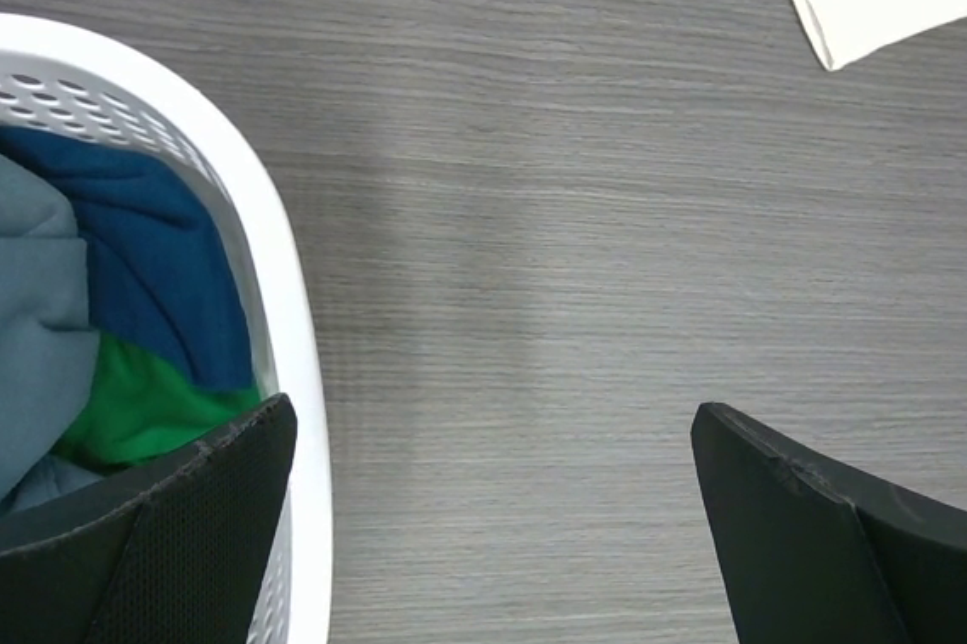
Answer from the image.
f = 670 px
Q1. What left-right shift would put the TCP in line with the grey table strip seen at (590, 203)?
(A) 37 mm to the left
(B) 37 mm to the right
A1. B

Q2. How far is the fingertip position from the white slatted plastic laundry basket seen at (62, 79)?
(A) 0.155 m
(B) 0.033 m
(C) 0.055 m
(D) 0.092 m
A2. A

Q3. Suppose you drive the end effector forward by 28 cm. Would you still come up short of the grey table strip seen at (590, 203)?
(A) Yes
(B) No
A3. B

